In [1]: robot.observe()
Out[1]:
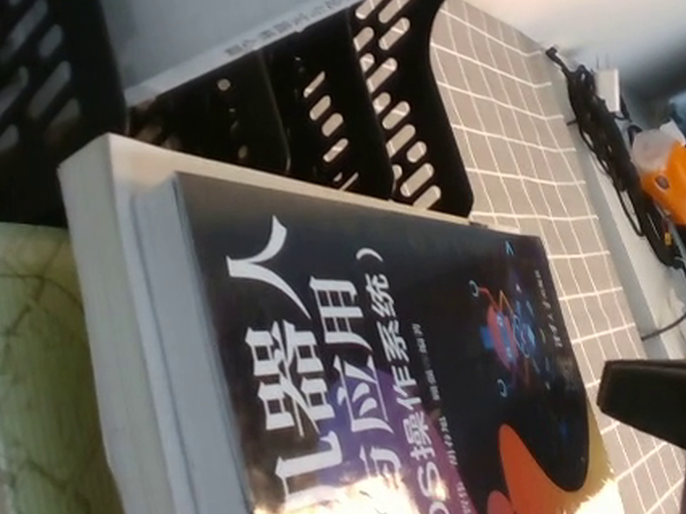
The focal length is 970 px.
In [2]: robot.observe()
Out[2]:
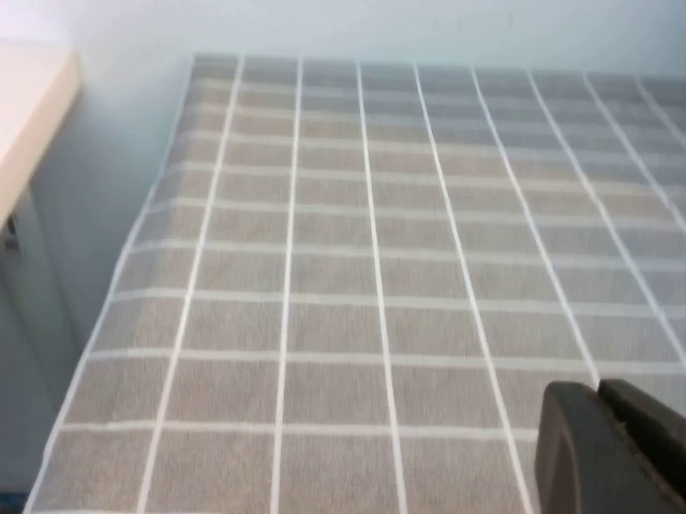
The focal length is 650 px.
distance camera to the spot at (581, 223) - 41.7 centimeters.
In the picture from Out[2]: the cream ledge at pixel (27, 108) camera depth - 49.2 centimeters.
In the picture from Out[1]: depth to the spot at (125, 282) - 25.6 centimeters.
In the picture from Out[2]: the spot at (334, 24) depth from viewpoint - 56.3 centimeters.
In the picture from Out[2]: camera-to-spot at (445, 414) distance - 29.5 centimeters.
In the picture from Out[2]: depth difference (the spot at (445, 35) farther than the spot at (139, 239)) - 19.2 centimeters.
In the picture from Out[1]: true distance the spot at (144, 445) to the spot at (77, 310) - 6.1 centimeters.
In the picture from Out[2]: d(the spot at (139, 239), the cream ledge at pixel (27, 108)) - 19.3 centimeters.
